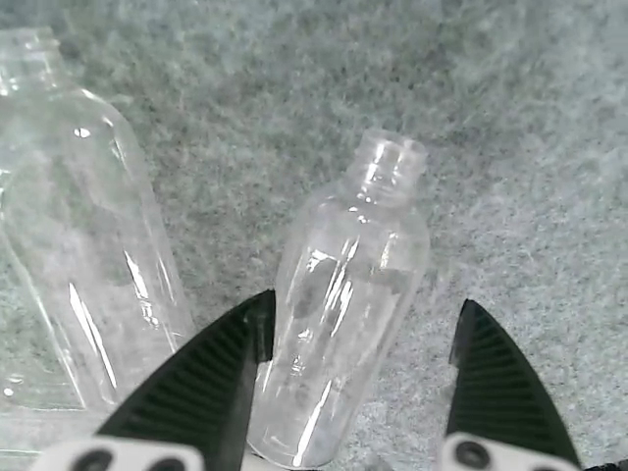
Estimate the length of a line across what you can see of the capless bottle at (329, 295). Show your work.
True size: about 5.1 cm
Endpoints: (277, 273), (397, 325)
Size in pixels = sqrt((397 - 277)^2 + (325 - 273)^2) = 131 px
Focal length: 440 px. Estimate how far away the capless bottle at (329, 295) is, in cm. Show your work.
Depth = focal length * true size / size in pixels = 440 * 5.1 / 131 = 17.1 cm
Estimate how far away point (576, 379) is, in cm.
17.9
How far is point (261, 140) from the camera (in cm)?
14.0
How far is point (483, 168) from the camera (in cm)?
14.0
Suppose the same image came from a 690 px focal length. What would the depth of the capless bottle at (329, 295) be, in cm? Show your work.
Depth = focal length * true size / size in pixels = 690 * 5.1 / 131 = 26.9 cm
